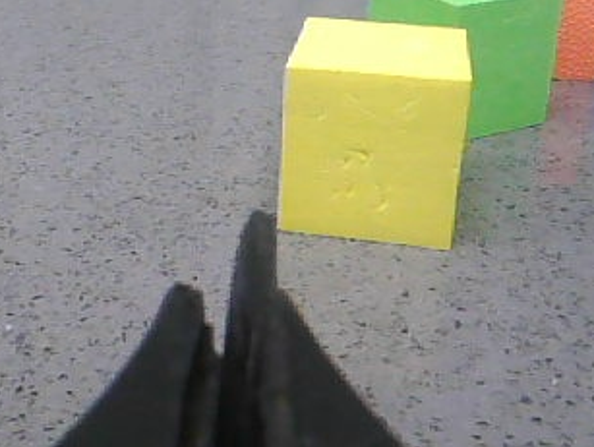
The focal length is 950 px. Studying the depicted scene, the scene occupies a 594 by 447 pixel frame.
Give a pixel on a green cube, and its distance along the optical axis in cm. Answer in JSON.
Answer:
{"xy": [509, 60], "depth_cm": 41.1}

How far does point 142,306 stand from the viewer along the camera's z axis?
28.9 centimetres

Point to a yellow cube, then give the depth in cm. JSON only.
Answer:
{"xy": [372, 130], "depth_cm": 31.3}

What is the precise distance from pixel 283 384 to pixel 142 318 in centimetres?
19.7

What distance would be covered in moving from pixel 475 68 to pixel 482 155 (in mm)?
37

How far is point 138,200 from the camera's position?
0.351 m

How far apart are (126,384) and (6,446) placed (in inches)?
6.02

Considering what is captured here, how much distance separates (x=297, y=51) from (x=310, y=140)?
0.031m

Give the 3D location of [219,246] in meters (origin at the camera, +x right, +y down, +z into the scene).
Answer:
(-0.026, 0.008, 0.323)

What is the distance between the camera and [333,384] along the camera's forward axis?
3.76 inches

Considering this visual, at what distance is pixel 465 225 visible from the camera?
0.347 m

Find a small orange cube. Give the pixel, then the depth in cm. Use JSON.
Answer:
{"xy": [560, 4], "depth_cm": 41.4}

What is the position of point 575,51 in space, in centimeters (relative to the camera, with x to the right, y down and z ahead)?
(14.1, -8.8, 48.8)

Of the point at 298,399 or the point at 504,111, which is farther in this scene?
the point at 504,111

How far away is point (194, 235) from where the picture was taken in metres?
0.331

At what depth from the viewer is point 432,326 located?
0.288m

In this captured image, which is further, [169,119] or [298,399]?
[169,119]

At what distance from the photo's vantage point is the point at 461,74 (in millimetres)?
306

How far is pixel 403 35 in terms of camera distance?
1.118 ft

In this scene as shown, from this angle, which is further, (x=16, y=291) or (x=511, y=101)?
(x=511, y=101)
